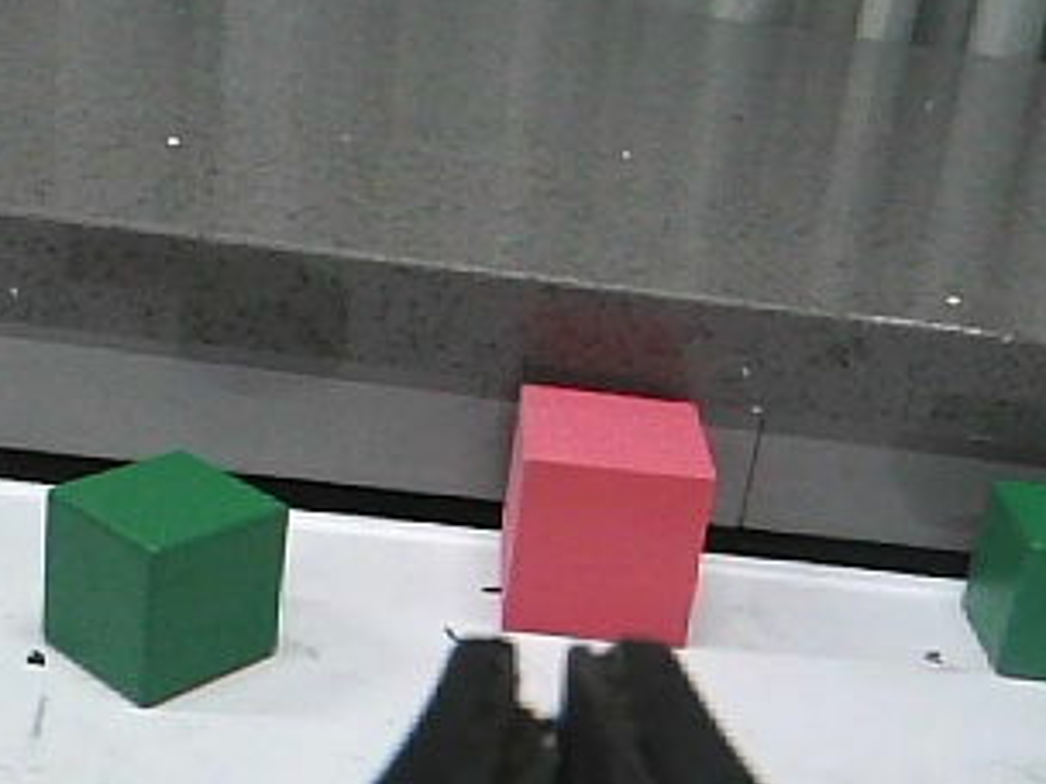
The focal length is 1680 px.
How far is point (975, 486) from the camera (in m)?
0.606
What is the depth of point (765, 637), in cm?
55.2
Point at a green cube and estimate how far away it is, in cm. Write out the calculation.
Pixel: (159, 548)
Opposite edges: (166, 455), (166, 696)
Size in the image = 696 - 455 = 241 px
Real size: about 7.0 cm
Depth = focal length * real size / size in the image = 1680 * 7.0 / 241 = 48.8 cm
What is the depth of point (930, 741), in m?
0.507
